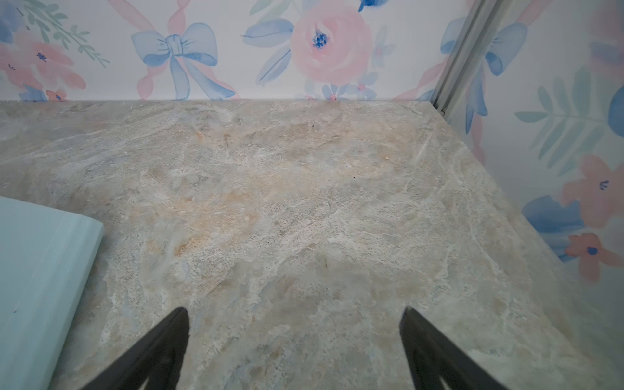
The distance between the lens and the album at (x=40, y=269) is 177 millimetres.
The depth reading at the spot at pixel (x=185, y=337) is 92 millimetres.
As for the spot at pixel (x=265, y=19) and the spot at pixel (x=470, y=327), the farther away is the spot at pixel (x=265, y=19).
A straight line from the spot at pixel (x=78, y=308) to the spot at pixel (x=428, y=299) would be 308 millimetres long.
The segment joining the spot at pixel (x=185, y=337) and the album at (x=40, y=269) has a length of 183 millimetres.
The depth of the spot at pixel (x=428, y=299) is 201 millimetres.
